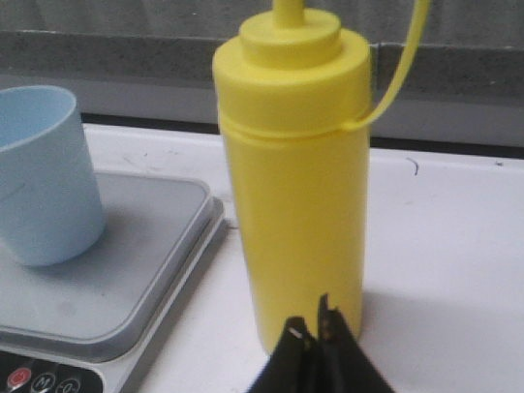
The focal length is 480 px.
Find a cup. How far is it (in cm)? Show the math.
Location: (52, 218)
Opposite edges: (52, 86), (52, 263)
Apparent span = 263 - 86 = 177 px
Actual span: about 10.0 cm
Distance from the camera = focal length * actual span / apparent span = 480 * 10.0 / 177 = 27.1 cm
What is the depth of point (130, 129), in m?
0.49
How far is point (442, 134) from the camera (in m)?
0.42
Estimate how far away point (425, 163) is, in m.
0.41
